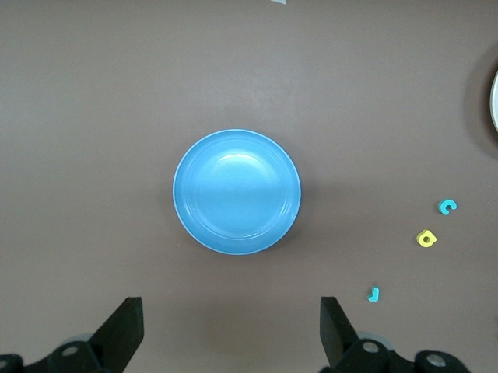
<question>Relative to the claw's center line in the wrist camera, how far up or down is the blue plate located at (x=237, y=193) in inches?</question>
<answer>About 1.1 in up.</answer>
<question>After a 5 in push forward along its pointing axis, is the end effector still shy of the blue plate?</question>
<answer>Yes</answer>
